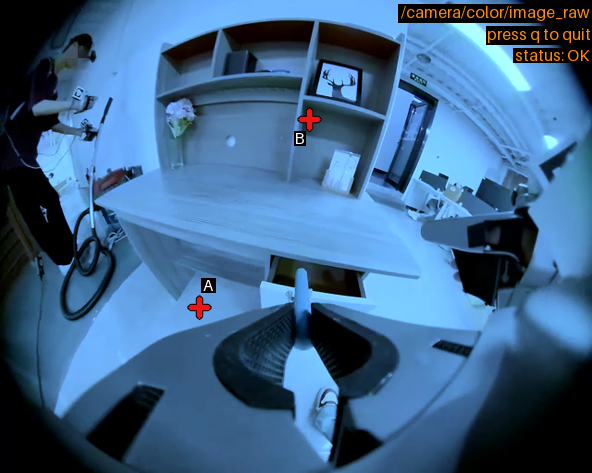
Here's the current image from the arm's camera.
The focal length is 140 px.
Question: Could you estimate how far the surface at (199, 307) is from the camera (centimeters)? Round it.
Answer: 70 cm.

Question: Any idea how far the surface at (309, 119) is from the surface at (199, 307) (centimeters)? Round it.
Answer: 112 cm.

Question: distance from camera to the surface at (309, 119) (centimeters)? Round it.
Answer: 43 cm.

